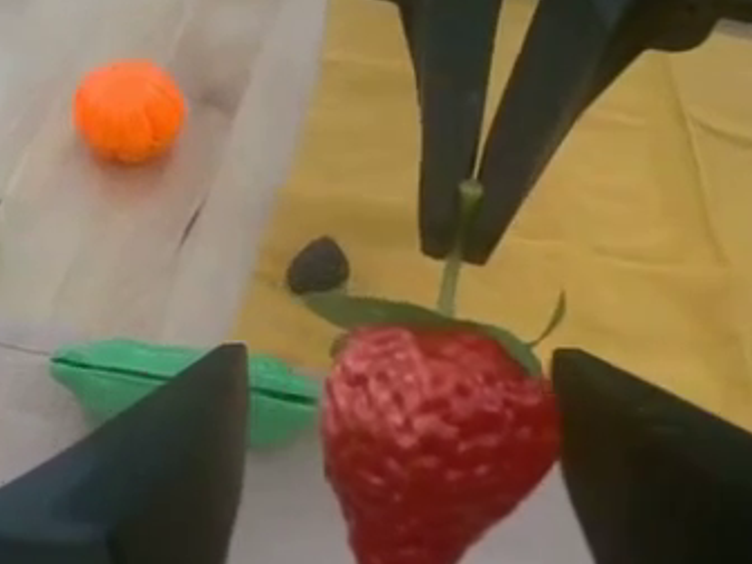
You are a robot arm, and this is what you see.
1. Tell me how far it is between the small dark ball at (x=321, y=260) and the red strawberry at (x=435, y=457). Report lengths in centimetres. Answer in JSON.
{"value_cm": 22.9}
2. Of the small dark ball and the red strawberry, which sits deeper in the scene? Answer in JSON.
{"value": "small dark ball"}
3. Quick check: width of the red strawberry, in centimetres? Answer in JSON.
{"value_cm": 2.8}
